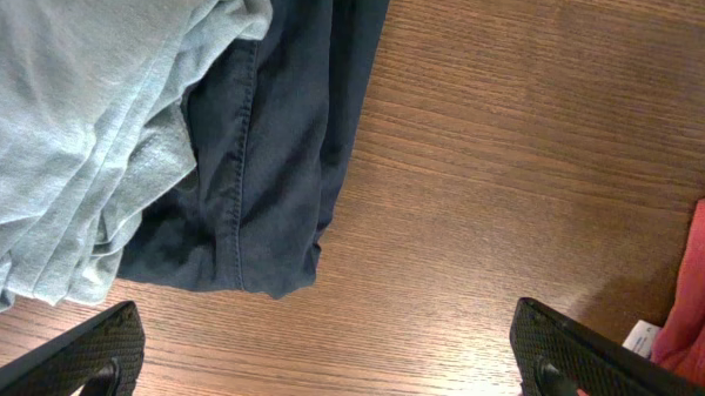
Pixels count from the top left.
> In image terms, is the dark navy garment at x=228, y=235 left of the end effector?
Yep.
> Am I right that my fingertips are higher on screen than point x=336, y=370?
Yep.
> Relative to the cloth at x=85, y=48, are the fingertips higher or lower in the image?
Lower.
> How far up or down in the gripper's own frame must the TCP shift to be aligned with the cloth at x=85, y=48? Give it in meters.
0.058 meters up.
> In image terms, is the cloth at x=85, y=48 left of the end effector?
Yep.
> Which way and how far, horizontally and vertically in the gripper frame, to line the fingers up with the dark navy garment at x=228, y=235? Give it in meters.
0.048 meters to the left / 0.030 meters down.
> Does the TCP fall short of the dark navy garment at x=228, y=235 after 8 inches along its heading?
Nope.
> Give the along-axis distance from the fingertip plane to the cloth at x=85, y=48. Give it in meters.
~0.055 meters.
